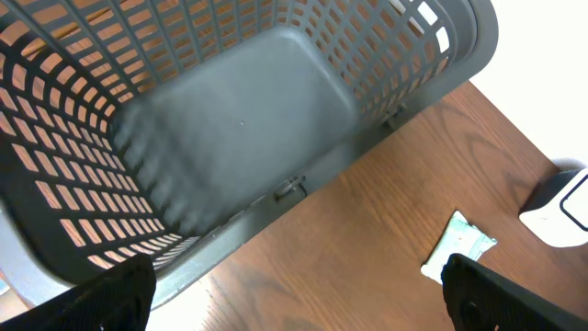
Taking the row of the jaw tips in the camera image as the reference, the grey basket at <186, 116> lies above it.
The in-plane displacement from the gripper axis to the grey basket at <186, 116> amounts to 18 cm left and 7 cm down.
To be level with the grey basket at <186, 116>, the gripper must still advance 40 cm.
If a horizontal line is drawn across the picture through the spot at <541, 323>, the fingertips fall above it.
